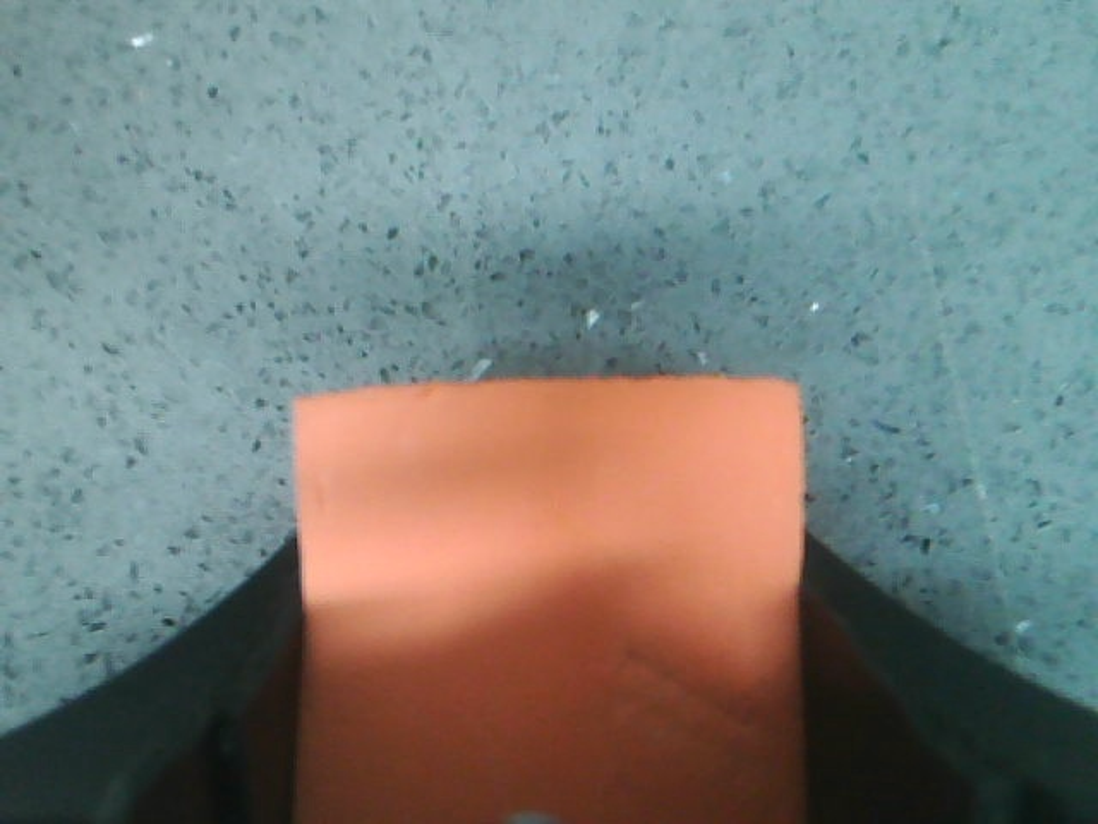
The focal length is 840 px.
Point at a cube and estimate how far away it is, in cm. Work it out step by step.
Position in the image: (549, 517)
Edges: (304, 600), (798, 600)
Size in pixels = 798 − 304 = 494 px
True size ≈ 5.4 cm
Distance = focal length × true size / size in pixels = 840 × 5.4 / 494 = 9.2 cm
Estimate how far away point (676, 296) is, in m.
0.168
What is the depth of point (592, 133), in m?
0.176
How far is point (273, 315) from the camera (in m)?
0.160
